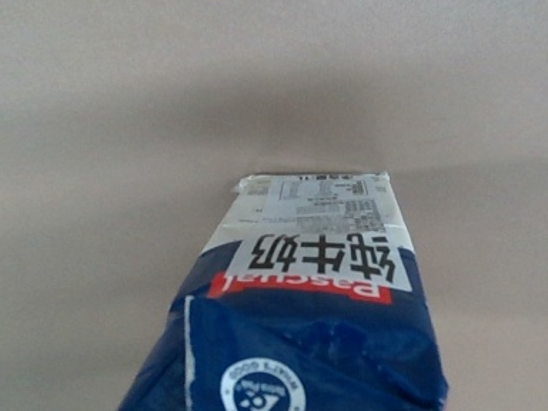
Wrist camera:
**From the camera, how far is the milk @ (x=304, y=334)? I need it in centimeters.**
12.6 cm

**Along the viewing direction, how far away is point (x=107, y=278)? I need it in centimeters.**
31.0 cm

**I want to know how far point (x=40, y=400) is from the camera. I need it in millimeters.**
341 mm

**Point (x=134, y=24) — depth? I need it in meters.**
0.266 m

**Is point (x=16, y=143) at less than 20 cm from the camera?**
no

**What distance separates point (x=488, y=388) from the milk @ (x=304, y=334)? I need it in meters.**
0.225 m

